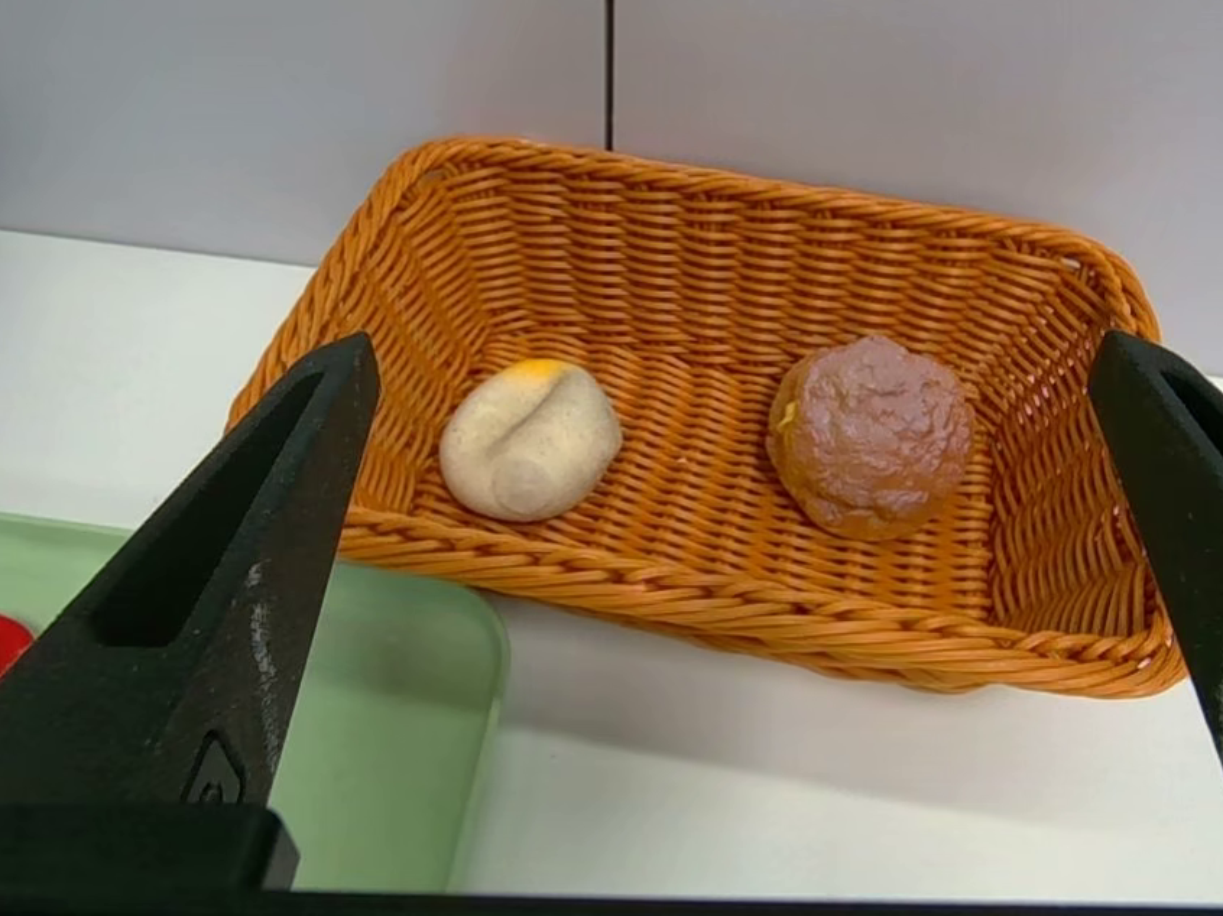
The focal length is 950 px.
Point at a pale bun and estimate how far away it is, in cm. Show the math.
Pixel: (529, 439)
Edges: (457, 499), (600, 388)
Apparent size = √((600 − 457)² + (499 − 388)²) = 181 px
Physical size ≈ 6.7 cm
Distance = focal length × physical size ÷ apparent size = 950 × 6.7 ÷ 181 = 35.2 cm
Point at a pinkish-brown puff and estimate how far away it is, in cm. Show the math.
Pixel: (872, 431)
Edges: (771, 406), (963, 470)
Apparent size = √((963 − 771)² + (470 − 406)²) = 202 px
Physical size ≈ 7.3 cm
Distance = focal length × physical size ÷ apparent size = 950 × 7.3 ÷ 202 = 34.3 cm
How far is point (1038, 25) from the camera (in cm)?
33.0
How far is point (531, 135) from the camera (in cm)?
39.2
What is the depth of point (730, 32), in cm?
34.7
